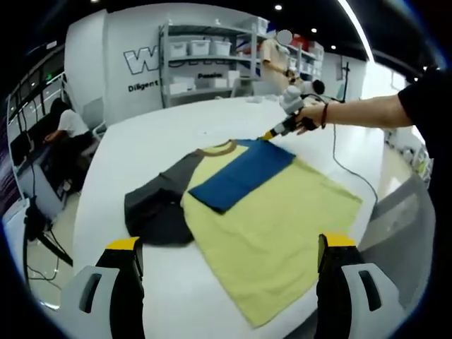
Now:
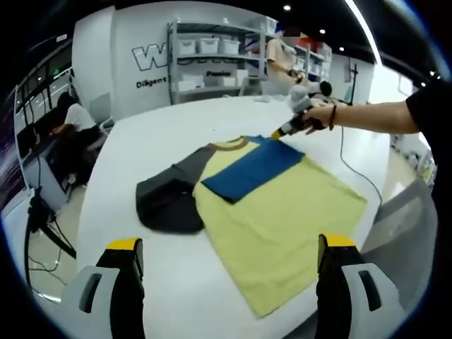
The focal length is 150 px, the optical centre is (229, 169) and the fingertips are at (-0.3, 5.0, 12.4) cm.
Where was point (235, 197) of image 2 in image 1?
[224, 206]
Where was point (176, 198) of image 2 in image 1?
[165, 208]
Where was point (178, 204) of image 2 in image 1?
[166, 215]
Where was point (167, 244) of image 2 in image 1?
[157, 256]
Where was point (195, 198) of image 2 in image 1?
[184, 208]
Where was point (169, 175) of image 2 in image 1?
[156, 185]
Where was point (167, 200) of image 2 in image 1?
[155, 211]
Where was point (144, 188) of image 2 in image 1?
[132, 199]
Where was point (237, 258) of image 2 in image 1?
[228, 268]
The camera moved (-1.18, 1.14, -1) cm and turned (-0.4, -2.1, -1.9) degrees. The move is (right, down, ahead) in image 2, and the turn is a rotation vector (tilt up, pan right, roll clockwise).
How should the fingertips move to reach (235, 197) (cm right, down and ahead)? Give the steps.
Match in image 1: (224, 206)
Lens distortion: small
Corrected for the turn = (224, 206) rotated by (0.4, 2.1, 1.9) degrees = (228, 205)
Disparity in y = 205 - 197 = 8 px, too small to triangulate
Depth by eye ≈ 29.4 cm
Right of the camera = (x - centre x) · depth / focal length = (235 - 229) · 29.4 / 150 = 1.2 cm
Down from the camera = (y - centre y) · depth / focal length = (197 - 169) · 29.4 / 150 = 5.5 cm
From the fingertips = (right, down, depth) - fingertips = (1.2, 5.5, 29.4) - (-0.3, 5.0, 12.4) = (1.5, 0.5, 17.0) cm
Between the fingers? no
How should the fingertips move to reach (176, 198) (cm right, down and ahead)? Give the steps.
Match in image 1: (165, 208)
Lens distortion: small
Corrected for the turn = (165, 208) rotated by (0.4, 2.1, 1.9) degrees = (170, 204)
Disparity in x = 170 - 176 = -6 px, too small to triangulate
Depth by eye ≈ 28.0 cm
Right of the camera ≈ -10.3 cm
Down from the camera ≈ 5.7 cm
From the fingertips = (right, down, depth) - fingertips = (-10.3, 5.7, 28.0) - (-0.3, 5.0, 12.4) = (-10.0, 0.7, 15.6) cm
Between the fingers? no
